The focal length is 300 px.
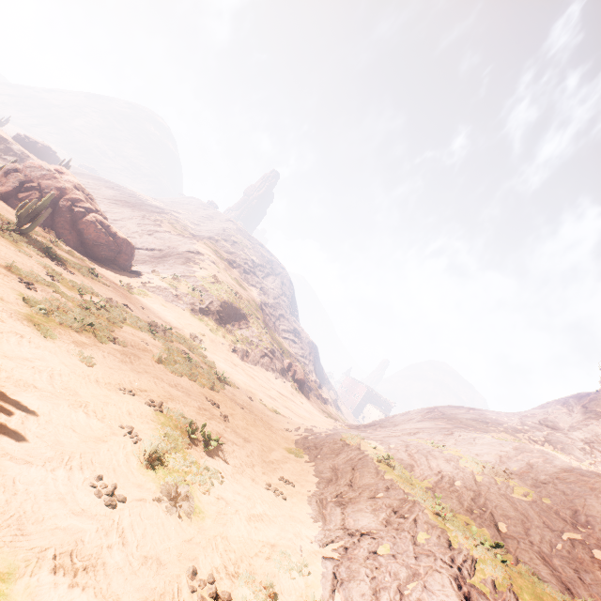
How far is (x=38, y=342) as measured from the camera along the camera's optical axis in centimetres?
812

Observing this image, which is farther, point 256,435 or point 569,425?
point 569,425

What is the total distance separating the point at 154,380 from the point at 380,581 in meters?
9.18

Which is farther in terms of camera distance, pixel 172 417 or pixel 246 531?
pixel 172 417

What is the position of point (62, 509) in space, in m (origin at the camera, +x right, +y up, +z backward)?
(-3.45, -3.03, -4.36)

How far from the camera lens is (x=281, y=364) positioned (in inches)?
1676

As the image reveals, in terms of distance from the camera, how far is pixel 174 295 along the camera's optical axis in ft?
99.2

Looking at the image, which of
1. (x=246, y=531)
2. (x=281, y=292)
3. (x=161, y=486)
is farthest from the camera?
(x=281, y=292)

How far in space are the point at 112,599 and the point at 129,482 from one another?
2232mm

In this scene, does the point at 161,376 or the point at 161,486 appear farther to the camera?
the point at 161,376

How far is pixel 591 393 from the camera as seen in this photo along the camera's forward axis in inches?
1325

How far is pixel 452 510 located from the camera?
10969mm

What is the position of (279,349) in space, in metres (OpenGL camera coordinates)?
(-3.36, -7.83, -47.75)

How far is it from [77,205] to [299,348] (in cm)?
4768

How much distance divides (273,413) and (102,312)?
470 inches

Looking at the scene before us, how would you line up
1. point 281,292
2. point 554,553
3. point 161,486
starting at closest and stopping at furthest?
point 161,486 → point 554,553 → point 281,292

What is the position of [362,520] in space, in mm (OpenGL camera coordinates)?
(1831, -6555, -8945)

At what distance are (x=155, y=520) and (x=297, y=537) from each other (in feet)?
13.2

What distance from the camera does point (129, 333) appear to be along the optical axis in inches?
568

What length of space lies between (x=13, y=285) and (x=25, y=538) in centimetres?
980

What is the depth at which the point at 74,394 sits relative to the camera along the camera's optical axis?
7.07 m

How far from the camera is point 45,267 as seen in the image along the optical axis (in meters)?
14.3

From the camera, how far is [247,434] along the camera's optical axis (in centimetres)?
1292
